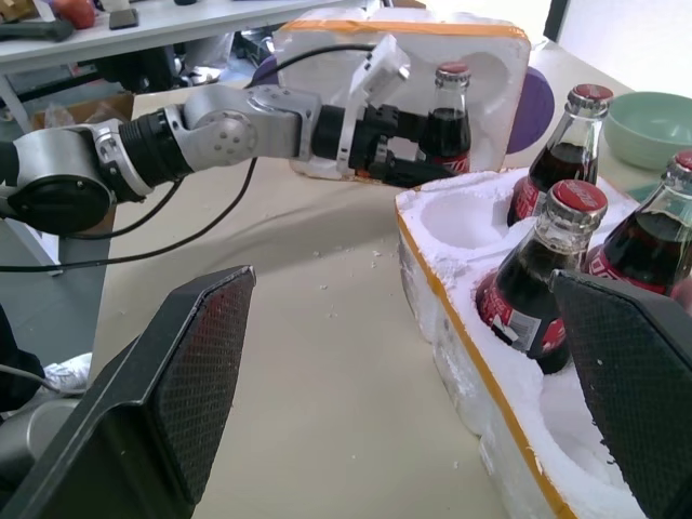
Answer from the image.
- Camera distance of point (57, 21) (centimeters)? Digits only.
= 109.0
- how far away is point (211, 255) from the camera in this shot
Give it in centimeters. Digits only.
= 45.1
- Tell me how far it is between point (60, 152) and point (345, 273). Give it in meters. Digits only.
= 0.262
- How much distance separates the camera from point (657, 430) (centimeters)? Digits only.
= 6.7
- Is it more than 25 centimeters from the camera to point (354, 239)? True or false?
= true
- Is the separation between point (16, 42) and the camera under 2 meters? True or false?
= true
